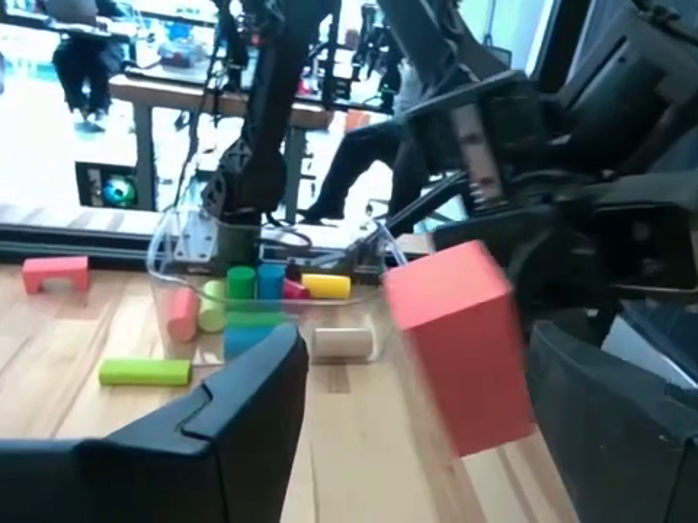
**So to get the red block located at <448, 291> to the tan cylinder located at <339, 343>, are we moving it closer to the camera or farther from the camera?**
Farther.

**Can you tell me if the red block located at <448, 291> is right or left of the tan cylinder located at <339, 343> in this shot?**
Right.

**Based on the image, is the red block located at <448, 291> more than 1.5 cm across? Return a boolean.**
True

